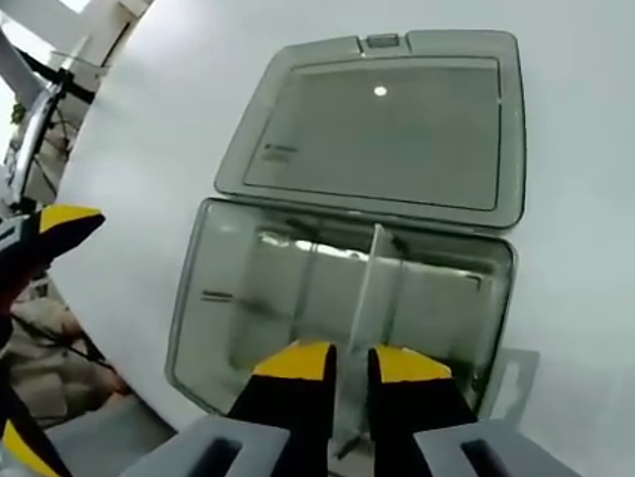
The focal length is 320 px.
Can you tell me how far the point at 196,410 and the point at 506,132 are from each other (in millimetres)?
271

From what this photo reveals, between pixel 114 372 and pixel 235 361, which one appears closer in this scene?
pixel 235 361

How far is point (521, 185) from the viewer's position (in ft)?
0.346

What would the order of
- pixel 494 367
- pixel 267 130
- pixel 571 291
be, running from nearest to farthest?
pixel 494 367
pixel 571 291
pixel 267 130

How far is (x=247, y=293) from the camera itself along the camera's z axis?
0.198 metres

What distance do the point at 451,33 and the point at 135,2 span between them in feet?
16.121

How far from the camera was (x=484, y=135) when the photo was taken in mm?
124

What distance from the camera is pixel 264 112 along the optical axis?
18.9 centimetres

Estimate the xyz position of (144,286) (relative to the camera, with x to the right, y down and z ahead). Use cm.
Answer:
(-16.3, 4.7, 26.2)

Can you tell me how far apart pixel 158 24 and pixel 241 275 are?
584mm

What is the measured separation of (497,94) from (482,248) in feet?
0.258

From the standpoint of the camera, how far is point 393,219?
0.413 ft

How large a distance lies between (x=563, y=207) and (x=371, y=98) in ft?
0.389

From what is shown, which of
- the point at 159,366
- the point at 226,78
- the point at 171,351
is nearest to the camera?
the point at 171,351

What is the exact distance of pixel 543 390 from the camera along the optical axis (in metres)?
0.109

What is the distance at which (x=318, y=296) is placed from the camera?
17.5cm

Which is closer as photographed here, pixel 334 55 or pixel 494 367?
pixel 494 367

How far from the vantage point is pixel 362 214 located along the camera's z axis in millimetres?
133

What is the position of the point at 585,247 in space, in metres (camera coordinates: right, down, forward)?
(0.128, 0.008, 0.112)

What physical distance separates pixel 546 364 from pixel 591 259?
5.6cm

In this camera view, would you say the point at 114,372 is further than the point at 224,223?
Yes

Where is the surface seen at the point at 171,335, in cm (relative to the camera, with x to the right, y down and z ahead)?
(-8.6, 5.8, 16.5)

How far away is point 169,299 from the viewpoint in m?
0.239
